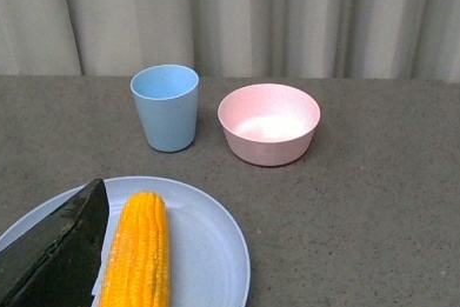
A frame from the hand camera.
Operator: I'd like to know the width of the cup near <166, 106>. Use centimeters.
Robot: 6.7 centimeters
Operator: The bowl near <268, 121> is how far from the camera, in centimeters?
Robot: 60.1 centimeters
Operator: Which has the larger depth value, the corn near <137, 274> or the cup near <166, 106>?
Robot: the cup
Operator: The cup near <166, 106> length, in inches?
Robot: 4.1 inches
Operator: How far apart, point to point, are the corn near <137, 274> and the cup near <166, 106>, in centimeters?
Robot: 19.9 centimeters
